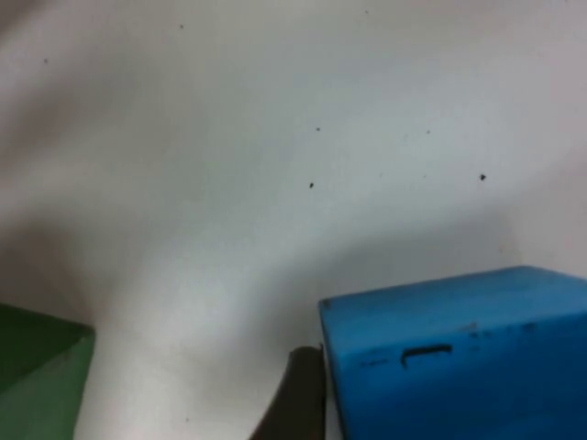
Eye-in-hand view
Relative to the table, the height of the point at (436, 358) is 0.05 m.
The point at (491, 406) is 0.05 m above the table.
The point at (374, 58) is 0.00 m above the table.
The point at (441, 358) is 0.05 m above the table.
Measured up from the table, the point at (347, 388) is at 0.05 m.
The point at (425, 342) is 0.05 m above the table.
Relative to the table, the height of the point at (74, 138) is 0.00 m.
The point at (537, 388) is 0.05 m above the table.
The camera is 0.14 m above the table.
